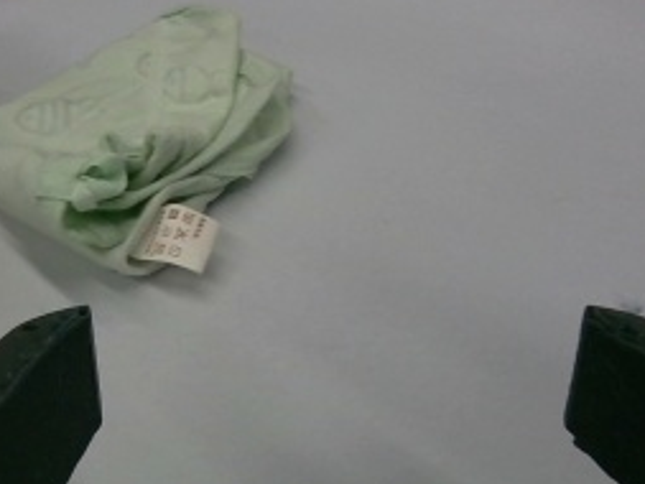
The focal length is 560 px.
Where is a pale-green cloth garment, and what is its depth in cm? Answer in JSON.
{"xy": [156, 123], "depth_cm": 20.1}
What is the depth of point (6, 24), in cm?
32.2
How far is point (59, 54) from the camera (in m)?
0.292
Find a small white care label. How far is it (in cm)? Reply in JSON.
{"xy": [179, 240], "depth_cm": 17.6}
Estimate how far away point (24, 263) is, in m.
0.186
